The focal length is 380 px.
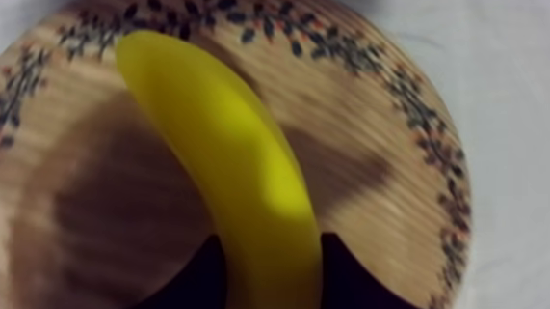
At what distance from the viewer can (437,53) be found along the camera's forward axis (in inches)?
7.26

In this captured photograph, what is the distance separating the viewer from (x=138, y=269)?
0.163m

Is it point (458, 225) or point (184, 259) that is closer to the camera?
point (184, 259)

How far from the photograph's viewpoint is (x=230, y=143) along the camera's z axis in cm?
11.0

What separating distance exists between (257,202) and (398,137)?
0.100 metres

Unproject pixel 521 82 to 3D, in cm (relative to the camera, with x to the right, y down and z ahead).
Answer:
(16.4, -4.9, 20.7)

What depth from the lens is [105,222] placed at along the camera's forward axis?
0.155 metres

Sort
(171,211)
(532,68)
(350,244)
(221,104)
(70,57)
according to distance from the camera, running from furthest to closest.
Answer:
1. (532,68)
2. (350,244)
3. (171,211)
4. (70,57)
5. (221,104)

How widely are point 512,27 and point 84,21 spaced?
0.242 meters

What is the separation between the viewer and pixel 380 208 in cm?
18.8

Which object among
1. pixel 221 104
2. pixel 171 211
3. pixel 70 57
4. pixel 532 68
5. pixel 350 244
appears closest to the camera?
pixel 221 104

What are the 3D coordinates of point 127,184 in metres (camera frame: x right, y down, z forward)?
(-0.065, 0.013, 0.155)

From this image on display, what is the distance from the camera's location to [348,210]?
0.604 feet

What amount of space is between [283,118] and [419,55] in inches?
3.20

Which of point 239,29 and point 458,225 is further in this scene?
point 458,225

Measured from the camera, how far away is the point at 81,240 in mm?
153

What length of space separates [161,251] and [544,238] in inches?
11.44

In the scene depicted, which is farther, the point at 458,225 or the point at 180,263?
the point at 458,225

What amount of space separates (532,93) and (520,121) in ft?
0.077

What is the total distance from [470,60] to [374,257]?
126mm

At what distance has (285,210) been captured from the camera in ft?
0.357

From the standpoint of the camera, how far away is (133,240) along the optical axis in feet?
0.526

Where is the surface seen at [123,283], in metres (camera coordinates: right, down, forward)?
(-0.073, 0.061, 0.162)
